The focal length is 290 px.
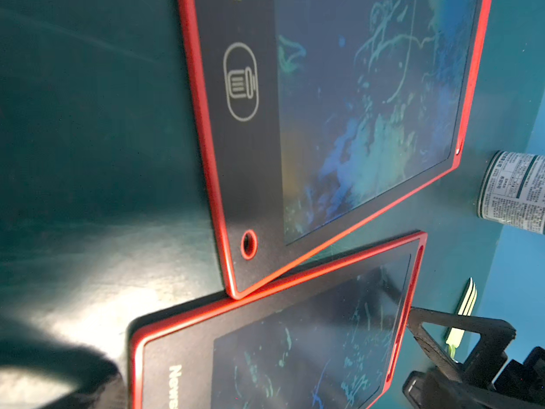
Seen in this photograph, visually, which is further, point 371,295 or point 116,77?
point 371,295

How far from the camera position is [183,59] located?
0.267 feet

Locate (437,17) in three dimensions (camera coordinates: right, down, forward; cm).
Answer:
(9.1, -9.6, 16.3)

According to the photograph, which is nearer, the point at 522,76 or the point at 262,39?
the point at 262,39

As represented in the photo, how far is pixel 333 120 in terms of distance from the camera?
12.8 cm

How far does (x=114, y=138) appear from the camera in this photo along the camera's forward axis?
7.5cm

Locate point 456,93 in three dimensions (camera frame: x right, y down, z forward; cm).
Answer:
(12.8, -7.2, 20.4)

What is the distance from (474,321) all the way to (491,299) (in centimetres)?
31.9

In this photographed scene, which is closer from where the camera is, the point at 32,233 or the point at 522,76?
the point at 32,233

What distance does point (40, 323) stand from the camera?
7.5cm

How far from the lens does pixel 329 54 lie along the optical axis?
0.382ft

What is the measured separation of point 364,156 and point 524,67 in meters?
0.28

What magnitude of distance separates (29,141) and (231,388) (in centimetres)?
11.1

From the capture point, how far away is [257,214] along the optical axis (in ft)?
0.37

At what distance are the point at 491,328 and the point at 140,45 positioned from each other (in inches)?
11.40

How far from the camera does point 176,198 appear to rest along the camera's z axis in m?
0.09

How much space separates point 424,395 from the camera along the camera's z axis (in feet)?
0.31

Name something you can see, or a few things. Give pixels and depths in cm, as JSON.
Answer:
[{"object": "can", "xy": [526, 193], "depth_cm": 27.6}]
